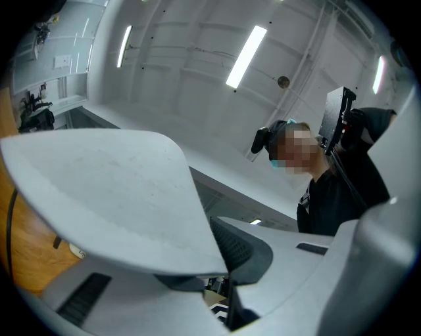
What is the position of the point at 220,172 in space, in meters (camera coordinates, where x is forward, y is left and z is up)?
(1.674, -0.186, -0.086)

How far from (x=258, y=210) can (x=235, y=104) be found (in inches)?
87.34

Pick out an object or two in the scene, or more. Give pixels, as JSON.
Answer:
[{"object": "shade", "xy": [112, 197]}]

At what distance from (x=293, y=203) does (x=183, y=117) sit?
11.475 ft

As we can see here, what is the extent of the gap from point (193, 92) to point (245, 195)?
8.405ft

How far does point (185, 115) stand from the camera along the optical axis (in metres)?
2.457

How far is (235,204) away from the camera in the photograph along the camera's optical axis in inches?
130.26

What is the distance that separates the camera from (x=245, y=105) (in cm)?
189.4

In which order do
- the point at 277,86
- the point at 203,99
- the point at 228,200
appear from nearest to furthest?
the point at 277,86 < the point at 203,99 < the point at 228,200

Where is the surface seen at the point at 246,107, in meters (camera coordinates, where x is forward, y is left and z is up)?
(1.911, -0.818, 1.323)

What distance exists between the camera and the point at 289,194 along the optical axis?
6.419 feet

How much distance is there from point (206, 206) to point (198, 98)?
3.589m

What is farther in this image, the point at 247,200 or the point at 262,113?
the point at 262,113

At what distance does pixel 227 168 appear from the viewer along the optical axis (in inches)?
72.88

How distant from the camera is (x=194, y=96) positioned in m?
2.135

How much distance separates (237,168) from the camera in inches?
76.43

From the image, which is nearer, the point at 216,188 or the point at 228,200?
the point at 216,188

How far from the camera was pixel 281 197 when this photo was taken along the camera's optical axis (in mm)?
1795
